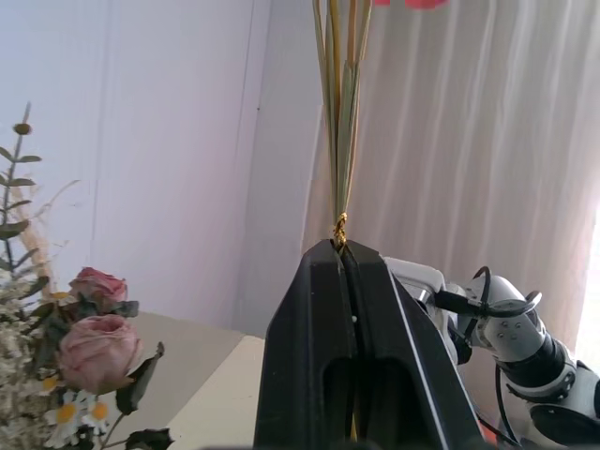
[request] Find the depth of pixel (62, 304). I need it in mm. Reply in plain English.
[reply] Relative to the camera, pixel (62, 304) sits at a depth of 220 mm.
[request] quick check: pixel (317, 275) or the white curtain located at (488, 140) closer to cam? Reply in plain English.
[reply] Between pixel (317, 275) and the white curtain located at (488, 140), the one closer to the camera is pixel (317, 275).
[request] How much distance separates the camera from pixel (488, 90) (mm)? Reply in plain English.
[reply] The camera is separated from pixel (488, 90) by 1306 mm.
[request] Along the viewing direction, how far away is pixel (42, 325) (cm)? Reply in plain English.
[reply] The distance from the camera to pixel (42, 325) is 20.7 cm.
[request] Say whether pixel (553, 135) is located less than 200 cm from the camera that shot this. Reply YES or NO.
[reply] YES
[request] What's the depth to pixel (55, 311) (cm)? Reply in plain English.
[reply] Along the camera's viewing axis, pixel (55, 311) is 21.5 cm out.
